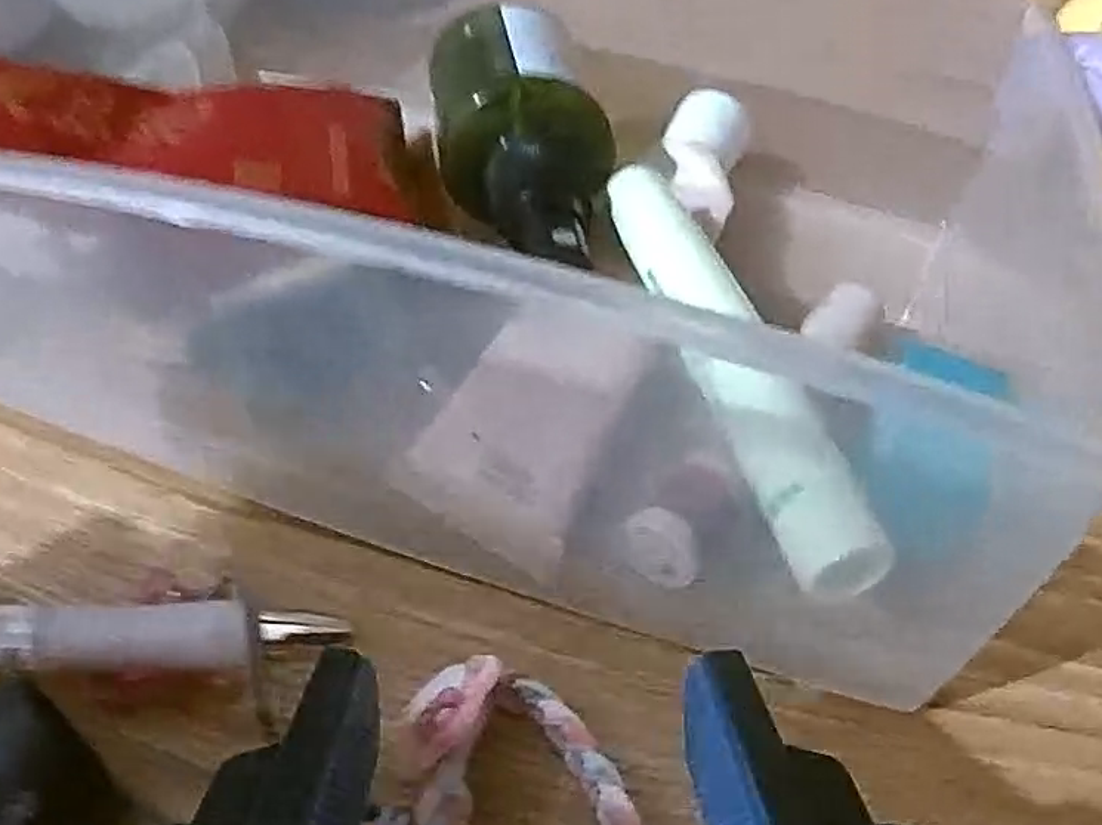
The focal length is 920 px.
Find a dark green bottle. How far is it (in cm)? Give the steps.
Pixel: (519, 129)
Edges: (436, 144), (610, 129)
Size in pixels = sqrt((610 - 436)**2 + (144 - 129)**2) = 175 px
True size ~ 4.0 cm
Distance from the camera = focal length * true size / size in pixels = 920 * 4.0 / 175 = 21.0 cm
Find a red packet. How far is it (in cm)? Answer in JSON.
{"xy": [305, 142], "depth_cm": 19.0}
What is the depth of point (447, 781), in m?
0.136
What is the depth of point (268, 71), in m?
0.276
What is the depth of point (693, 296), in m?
0.165
